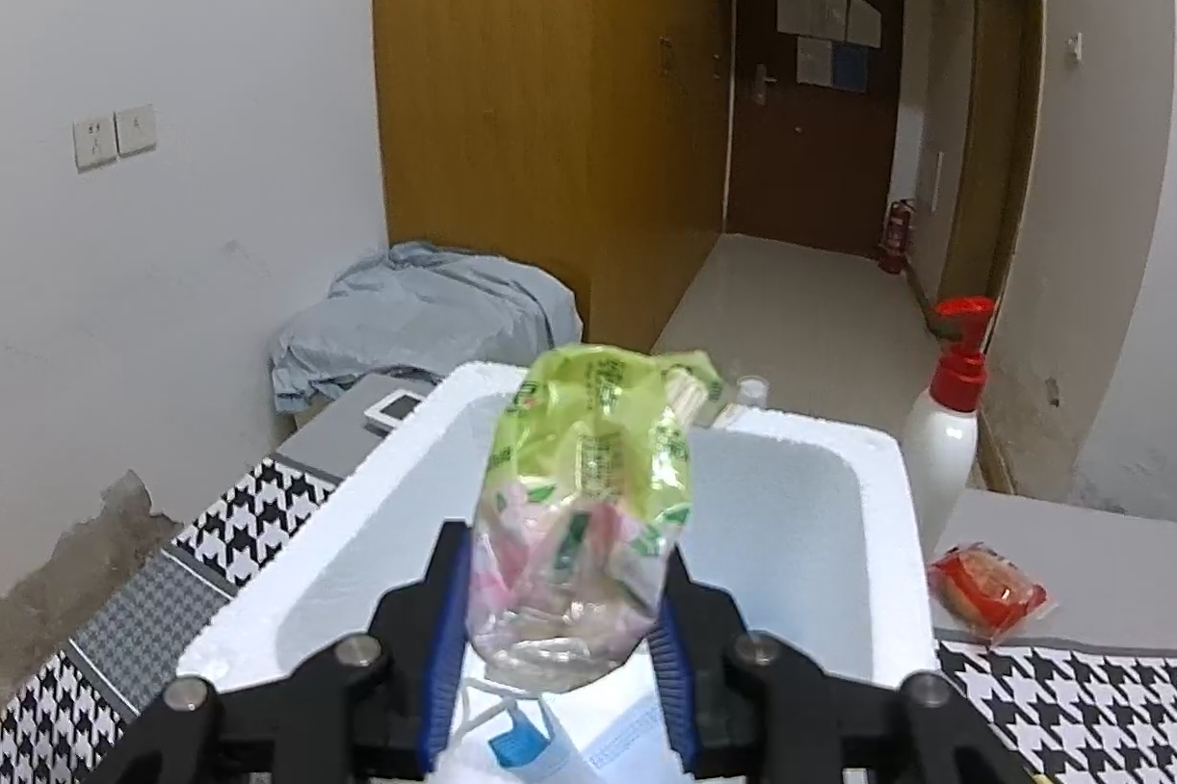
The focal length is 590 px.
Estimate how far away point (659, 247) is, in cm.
203.5
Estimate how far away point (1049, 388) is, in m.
1.16
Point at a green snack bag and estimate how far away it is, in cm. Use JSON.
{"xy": [583, 510], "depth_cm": 10.7}
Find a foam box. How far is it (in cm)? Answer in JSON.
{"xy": [802, 523], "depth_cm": 20.0}
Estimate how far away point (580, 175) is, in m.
1.27
